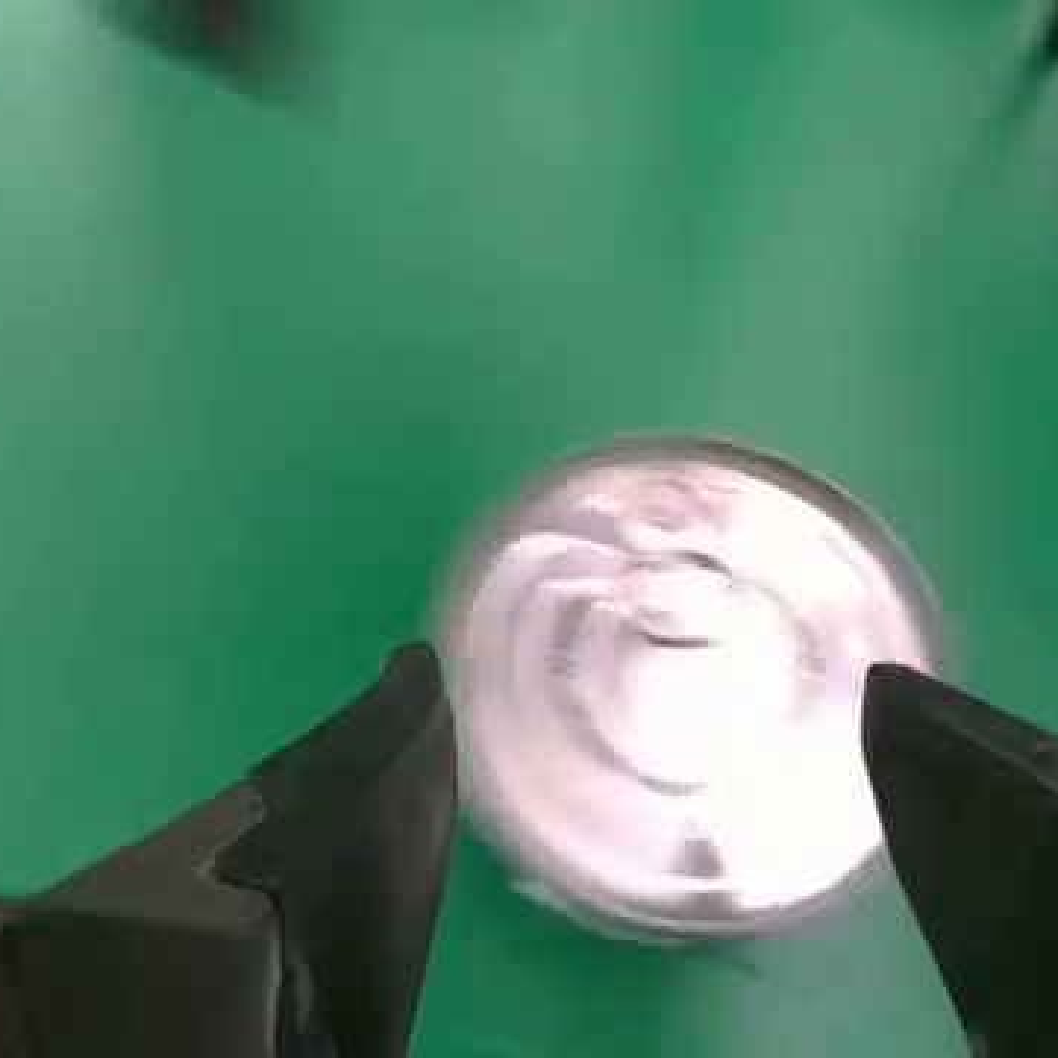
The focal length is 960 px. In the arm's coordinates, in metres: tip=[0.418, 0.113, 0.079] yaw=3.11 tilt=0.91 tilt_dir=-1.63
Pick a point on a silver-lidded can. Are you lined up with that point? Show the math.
Silver-lidded can: at (630, 783)
Spot straight below the gripper: (619, 847)
Error right in the image ≈ 0.002 m
Error up in the image ≈ 0.011 m
Image right, in the arm's axes = (cos(yaw), sin(yaw)) = (cos(3.11), sin(3.11)) = (-1.000, 0.032)
Image up, in the arm's axes = (-sin(yaw), cos(yaw)) = (-0.032, -1.000)
Move = error right × image right + error up × image up = 0.002 × (-1.000, 0.032) + 0.011 × (-0.032, -1.000) = (-0.002, -0.011) m
Goal = tip + move = (0.418, 0.113) + (-0.002, -0.011) = (0.416, 0.102) m
Distance to move = √((-0.002)² + (-0.011)²) = 0.011 m
Lined up (within 0.02 m)? 0.011 < 0.02, so yes
